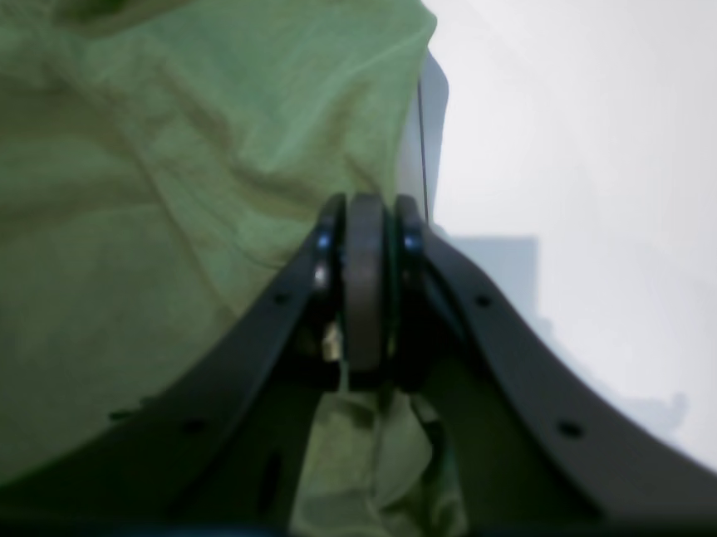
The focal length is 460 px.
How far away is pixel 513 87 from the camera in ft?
0.557

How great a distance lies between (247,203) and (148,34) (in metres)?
0.068

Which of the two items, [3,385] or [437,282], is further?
[3,385]

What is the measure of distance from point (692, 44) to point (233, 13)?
0.161 m

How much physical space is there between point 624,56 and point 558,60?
23 millimetres

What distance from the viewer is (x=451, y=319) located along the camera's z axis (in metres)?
0.082

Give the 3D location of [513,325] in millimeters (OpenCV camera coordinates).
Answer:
(26, 10, 75)

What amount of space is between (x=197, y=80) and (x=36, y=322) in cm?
11.4

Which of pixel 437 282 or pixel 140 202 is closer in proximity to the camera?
pixel 437 282

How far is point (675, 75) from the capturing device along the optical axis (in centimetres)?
15.7

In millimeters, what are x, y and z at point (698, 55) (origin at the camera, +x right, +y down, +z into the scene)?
(121, -76, 154)

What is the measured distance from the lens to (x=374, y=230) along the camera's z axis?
9.9 cm

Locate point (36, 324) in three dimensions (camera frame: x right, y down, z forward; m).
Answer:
(-0.125, 0.022, 0.183)

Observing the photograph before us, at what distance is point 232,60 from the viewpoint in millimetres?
155

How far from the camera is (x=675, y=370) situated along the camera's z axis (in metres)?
0.176

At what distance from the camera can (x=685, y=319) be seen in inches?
6.77

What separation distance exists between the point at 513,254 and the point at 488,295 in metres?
0.106

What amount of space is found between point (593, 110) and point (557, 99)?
0.54 inches

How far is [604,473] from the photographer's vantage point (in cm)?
5.0

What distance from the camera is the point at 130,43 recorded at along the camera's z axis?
159mm
